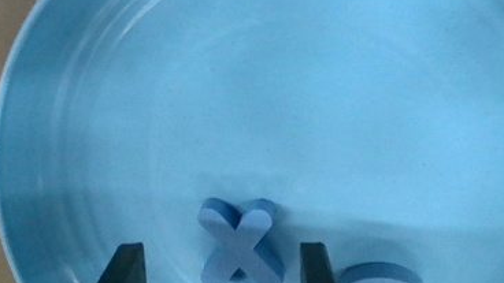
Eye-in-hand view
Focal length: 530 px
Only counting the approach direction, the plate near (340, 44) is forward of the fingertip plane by 14 millimetres.
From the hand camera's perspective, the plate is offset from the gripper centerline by 68 millimetres up.
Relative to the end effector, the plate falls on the right.
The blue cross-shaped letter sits 183 millimetres from the camera.
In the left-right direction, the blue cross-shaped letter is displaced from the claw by 5 millimetres right.
